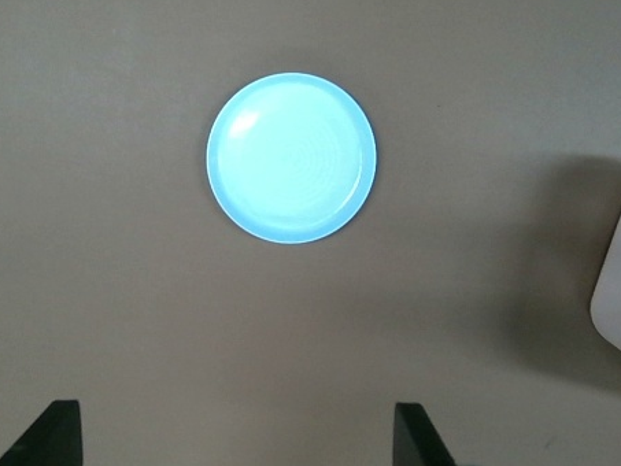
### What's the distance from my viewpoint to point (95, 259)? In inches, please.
24.0

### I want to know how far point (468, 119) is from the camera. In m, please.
0.600

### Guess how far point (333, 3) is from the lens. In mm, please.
578

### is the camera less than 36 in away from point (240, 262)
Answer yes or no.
Yes.

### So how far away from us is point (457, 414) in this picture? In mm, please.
649

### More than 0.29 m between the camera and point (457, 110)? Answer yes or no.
Yes.

